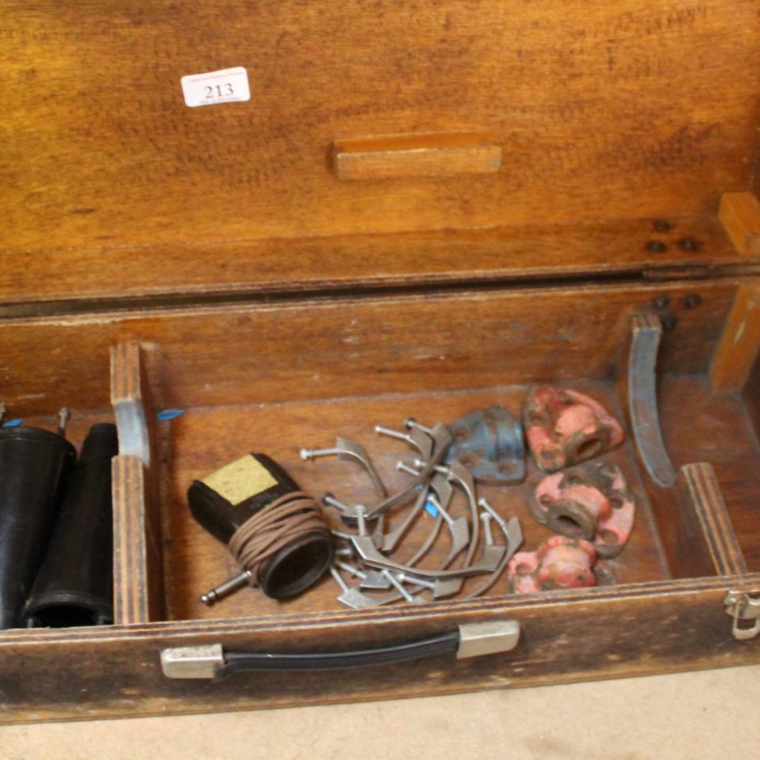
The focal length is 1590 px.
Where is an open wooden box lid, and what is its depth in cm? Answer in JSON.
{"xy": [332, 116], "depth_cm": 107.6}
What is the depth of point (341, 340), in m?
1.15
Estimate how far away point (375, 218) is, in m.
1.14
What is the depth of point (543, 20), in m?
1.04
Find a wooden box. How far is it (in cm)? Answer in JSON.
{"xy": [305, 270], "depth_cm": 112.2}
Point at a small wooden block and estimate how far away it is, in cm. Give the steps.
Position in the image: (415, 156)
Endpoints: (332, 160), (499, 153)
Span in pixels = √((499 - 332)² + (160 - 153)²) = 167 px
Physical span ≈ 11.5 cm
Distance = focal length × physical span / span in pixels = 1590 × 11.5 / 167 = 109.5 cm
